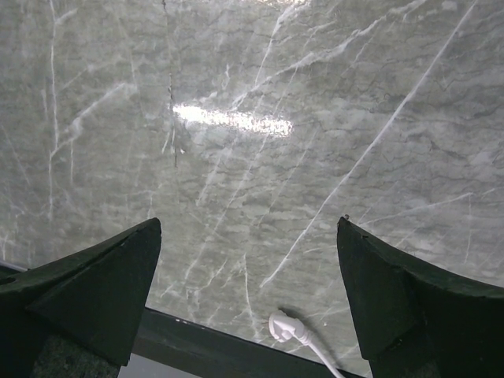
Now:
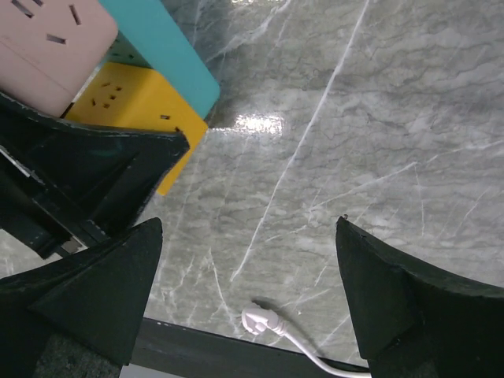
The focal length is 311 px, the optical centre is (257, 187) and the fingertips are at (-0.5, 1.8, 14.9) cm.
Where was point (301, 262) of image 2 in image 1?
[336, 276]
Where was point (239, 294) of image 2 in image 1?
[266, 300]
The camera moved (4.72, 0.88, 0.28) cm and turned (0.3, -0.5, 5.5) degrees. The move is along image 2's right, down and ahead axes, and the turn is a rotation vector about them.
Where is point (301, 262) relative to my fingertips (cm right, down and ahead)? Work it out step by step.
Match in image 1: (336, 276)
Lens distortion: small
Without the rotation = (336, 276) rotated by (-0.3, 0.5, -5.5) degrees = (347, 270)
Parallax in x = 347 - 301 = 46 px
Pixels from centre = 347 - 257 = 90 px
Depth = (focal length * move right - pixels from centre * move ahead) / parallax = (311 * 4.72 - 90 * 0.28) / 46 = (1467.92 - 25.2) / 46 = 1442.72 / 46 = 31.4 cm
Right of the camera = (x - centre x) * depth / focal length = (301 - 257) * 31.4 / 311 = 4.4 cm
Down from the camera = (y - centre y) * depth / focal length = (262 - 187) * 31.4 / 311 = 7.6 cm
Offset = (right, down, depth) - fingertips = (4.4, 7.6, 31.4) - (-0.5, 1.8, 14.9) = (4.9, 5.8, 16.5) cm
Would the fingertips close on that exact spot? no
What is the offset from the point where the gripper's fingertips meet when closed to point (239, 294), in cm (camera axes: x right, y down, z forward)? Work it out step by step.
Match in image 1: (266, 300)
Lens distortion: small
Without the rotation = (266, 300) rotated by (-0.3, 0.5, -5.5) degrees = (280, 300)
Parallax in x = 280 - 239 = 41 px
Pixels from centre = 280 - 257 = 23 px
Depth = (focal length * move right - pixels from centre * move ahead) / parallax = (311 * 4.72 - 23 * 0.28) / 41 = (1467.92 - 6.44) / 41 = 1461.48 / 41 = 35.6 cm
Right of the camera = (x - centre x) * depth / focal length = (239 - 257) * 35.6 / 311 = -2.1 cm
Down from the camera = (y - centre y) * depth / focal length = (294 - 187) * 35.6 / 311 = 12.2 cm
Offset = (right, down, depth) - fingertips = (-2.1, 12.2, 35.6) - (-0.5, 1.8, 14.9) = (-1.6, 10.4, 20.7) cm
Would the fingertips close on that exact spot? no
